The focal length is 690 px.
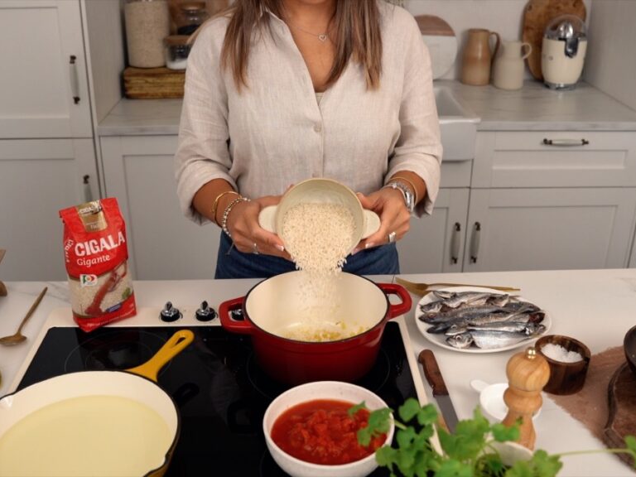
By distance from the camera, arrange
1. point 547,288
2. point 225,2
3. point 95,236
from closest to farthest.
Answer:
point 95,236
point 547,288
point 225,2

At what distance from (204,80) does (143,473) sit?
82 centimetres

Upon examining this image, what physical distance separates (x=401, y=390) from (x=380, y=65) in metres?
0.68

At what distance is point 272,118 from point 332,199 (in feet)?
1.02

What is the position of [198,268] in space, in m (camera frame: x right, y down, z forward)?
(-0.44, 0.11, 2.54)

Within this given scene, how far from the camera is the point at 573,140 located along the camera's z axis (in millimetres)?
2349

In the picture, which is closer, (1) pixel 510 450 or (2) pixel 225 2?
(1) pixel 510 450

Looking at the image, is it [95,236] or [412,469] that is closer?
[412,469]

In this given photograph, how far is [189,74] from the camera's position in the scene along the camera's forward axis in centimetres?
140

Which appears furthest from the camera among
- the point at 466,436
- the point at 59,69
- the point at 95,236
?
the point at 59,69

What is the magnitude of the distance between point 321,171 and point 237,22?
34 cm

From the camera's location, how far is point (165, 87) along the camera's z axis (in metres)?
2.53

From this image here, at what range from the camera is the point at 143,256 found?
249 centimetres

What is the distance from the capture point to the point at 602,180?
2423 mm

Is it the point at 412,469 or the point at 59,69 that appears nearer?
the point at 412,469

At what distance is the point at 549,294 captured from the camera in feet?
4.36

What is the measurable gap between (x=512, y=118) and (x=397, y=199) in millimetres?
1280

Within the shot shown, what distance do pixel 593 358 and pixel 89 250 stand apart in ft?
2.74

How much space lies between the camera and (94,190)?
234 cm

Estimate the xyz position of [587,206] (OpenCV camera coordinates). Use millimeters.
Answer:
(968, -115, 2482)

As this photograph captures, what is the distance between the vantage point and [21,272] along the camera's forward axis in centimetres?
249

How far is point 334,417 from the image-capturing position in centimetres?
89

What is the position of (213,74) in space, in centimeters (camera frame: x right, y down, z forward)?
(-21, -33, 139)
